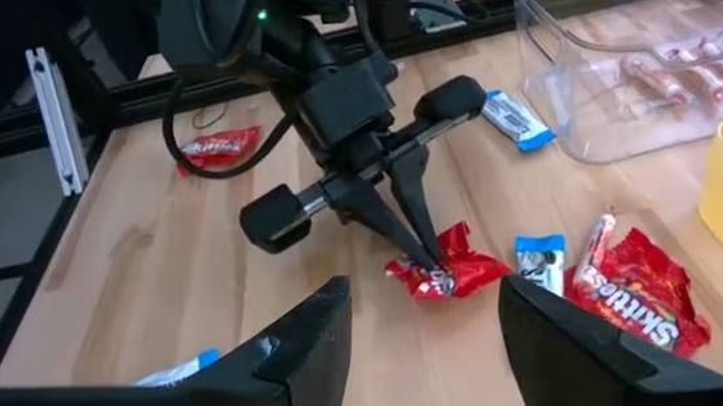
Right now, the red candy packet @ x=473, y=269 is 18.0 cm from the gripper tips.
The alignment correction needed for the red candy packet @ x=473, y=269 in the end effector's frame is 4.1 cm to the right and 7.2 cm down.
